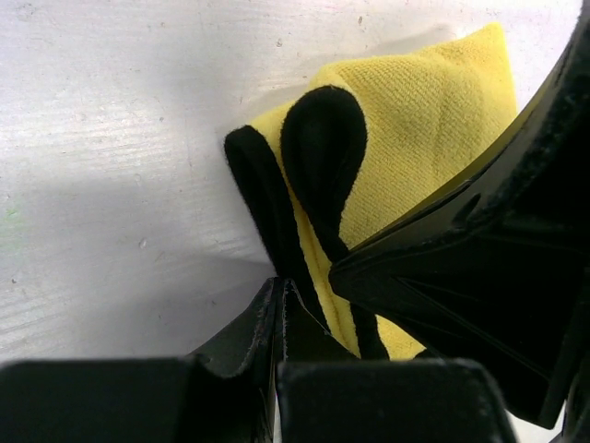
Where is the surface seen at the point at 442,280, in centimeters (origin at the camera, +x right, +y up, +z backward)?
(3.8, -1.5, -9.7)

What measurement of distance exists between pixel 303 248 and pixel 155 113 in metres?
0.07

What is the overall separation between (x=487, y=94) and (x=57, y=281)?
184 millimetres

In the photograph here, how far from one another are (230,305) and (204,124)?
71 mm

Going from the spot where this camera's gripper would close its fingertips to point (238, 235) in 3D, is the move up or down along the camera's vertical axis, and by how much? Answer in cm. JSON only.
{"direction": "up", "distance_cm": 2.0}

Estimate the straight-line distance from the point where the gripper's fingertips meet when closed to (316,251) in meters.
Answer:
0.02

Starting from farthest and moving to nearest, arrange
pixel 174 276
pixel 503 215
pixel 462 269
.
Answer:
pixel 174 276, pixel 462 269, pixel 503 215

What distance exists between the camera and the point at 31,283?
112mm

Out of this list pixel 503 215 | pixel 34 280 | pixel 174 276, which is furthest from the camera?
pixel 174 276

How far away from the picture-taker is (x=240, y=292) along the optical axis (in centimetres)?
14.6

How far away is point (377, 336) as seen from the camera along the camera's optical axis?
15.9cm

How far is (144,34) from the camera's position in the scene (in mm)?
120

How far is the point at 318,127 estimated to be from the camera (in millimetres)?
125

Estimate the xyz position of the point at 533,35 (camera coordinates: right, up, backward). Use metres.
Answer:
(0.148, 0.120, -0.226)

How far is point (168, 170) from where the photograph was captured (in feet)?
0.42

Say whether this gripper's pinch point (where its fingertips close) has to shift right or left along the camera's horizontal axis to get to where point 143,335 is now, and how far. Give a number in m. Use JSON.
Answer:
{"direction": "left", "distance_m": 0.049}

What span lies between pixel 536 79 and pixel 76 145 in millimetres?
263

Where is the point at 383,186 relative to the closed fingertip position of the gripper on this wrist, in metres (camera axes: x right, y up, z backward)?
(0.044, 0.041, -0.009)

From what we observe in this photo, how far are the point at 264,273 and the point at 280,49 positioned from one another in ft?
0.30

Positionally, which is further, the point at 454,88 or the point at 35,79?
the point at 454,88

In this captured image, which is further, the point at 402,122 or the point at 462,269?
the point at 402,122

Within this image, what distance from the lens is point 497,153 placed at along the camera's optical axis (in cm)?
8.0

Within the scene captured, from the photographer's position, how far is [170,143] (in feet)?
0.42

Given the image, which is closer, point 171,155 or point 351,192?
point 171,155

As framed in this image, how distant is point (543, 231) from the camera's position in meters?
0.06

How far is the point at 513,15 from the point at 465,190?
0.20m

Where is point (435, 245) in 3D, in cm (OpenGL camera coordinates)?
(3.2, -0.5, -8.7)
